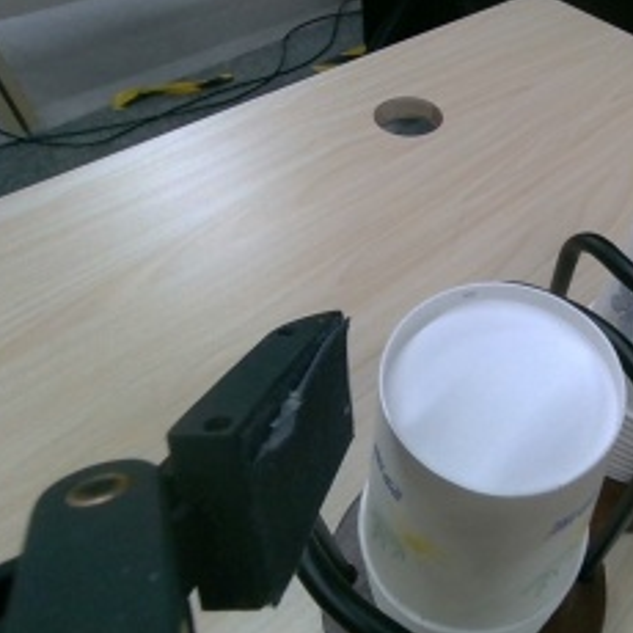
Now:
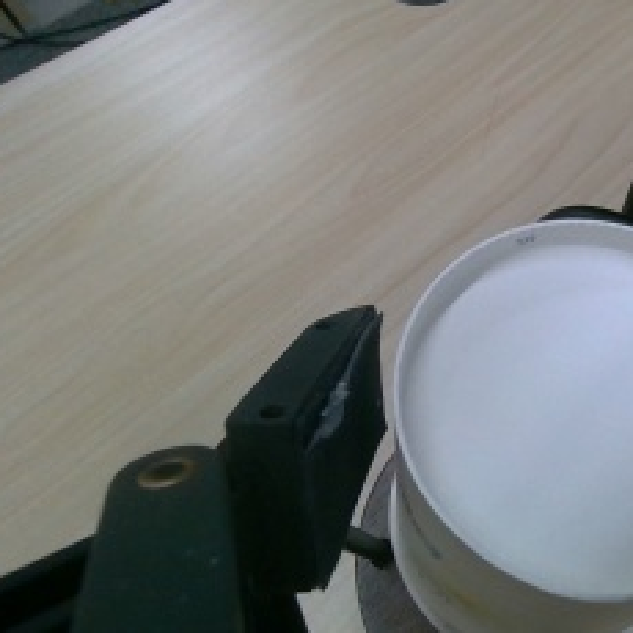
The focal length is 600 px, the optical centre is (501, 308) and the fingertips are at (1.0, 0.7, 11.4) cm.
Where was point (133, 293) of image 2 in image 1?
[143, 354]
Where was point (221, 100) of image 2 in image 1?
[229, 203]
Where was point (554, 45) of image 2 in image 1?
[514, 173]
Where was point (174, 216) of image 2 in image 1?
[185, 293]
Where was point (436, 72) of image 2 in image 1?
[415, 189]
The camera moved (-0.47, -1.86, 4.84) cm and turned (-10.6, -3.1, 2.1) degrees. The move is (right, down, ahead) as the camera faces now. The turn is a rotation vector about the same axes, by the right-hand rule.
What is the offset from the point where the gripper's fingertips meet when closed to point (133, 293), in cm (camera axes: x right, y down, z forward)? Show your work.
In image 1: (143, 354)
Lens distortion: small
Without the rotation = (143, 354) rotated by (10.6, 3.1, -2.1) degrees = (185, 255)
Disparity in x = 185 - 133 = 52 px
Pixels from centre = 185 - 501 = -316 px
Depth = (focal length * move right - pixels from centre * move ahead) / disparity = (600 * (-0.47) - (-316) * 4.84) / 52 = (-282 - (-1529.44)) / 52 = 1247.44 / 52 = 24.0 cm
Right of the camera ~ -14.9 cm
Down from the camera ~ -0.6 cm
Offset = (right, down, depth) - fingertips = (-14.9, -0.6, 24.0) - (1.0, 0.7, 11.4) = (-15.9, -1.3, 12.6) cm
Between the fingers? no
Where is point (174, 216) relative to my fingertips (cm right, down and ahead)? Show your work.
In image 1: (185, 293)
Lens distortion: small
Without the rotation = (185, 293) rotated by (10.6, 3.1, -2.1) degrees = (217, 193)
Disparity in x = 217 - 174 = 43 px
Pixels from centre = 217 - 501 = -284 px
Depth = (focal length * move right - pixels from centre * move ahead) / disparity = (600 * (-0.47) - (-284) * 4.84) / 43 = (-282 - (-1374.56)) / 43 = 1092.56 / 43 = 25.4 cm
Right of the camera = (x - centre x) * depth / focal length = (174 - 501) * 25.4 / 600 = -13.8 cm
Down from the camera = (y - centre y) * depth / focal length = (216 - 308) * 25.4 / 600 = -3.9 cm
Offset = (right, down, depth) - fingertips = (-13.8, -3.9, 25.4) - (1.0, 0.7, 11.4) = (-14.8, -4.6, 14.0) cm
Between the fingers? no
